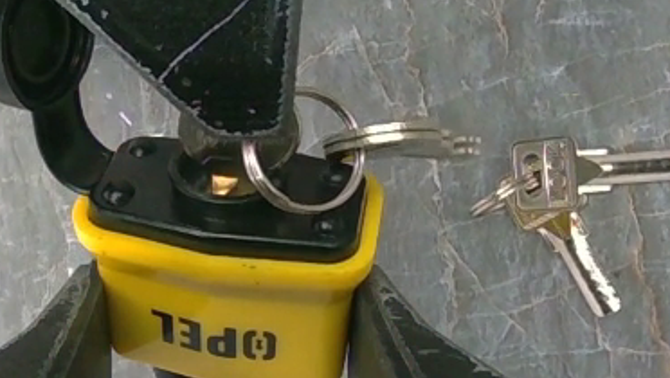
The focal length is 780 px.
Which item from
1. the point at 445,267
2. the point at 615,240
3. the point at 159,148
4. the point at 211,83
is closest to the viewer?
the point at 211,83

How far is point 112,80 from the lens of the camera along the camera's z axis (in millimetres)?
289

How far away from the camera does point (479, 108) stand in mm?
209

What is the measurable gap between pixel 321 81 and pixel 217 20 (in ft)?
0.45

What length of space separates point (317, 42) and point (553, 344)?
0.356ft

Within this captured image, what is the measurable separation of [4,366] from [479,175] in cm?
14.3

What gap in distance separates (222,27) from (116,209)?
37mm

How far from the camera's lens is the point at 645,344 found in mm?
188

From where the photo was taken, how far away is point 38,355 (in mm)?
97

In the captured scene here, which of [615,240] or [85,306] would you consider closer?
[85,306]

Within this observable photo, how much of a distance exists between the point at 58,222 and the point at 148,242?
20.4 cm

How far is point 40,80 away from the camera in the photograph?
0.11 m

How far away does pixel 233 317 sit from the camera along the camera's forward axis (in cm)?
12.6

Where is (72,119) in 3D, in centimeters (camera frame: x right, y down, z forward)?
(-4.1, -1.1, 11.8)

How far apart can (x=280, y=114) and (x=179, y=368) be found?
5.3cm

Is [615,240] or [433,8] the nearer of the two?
[615,240]

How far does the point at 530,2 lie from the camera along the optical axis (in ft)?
0.66

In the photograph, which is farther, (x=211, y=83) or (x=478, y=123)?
(x=478, y=123)

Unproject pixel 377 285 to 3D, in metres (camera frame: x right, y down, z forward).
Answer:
(0.007, 0.016, 0.132)

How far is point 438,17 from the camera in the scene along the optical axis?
21.5 cm

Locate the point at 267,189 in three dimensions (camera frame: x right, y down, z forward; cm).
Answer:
(-1.1, 0.0, 11.9)

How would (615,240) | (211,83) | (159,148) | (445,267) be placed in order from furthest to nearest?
1. (445,267)
2. (615,240)
3. (159,148)
4. (211,83)

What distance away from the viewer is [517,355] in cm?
20.4
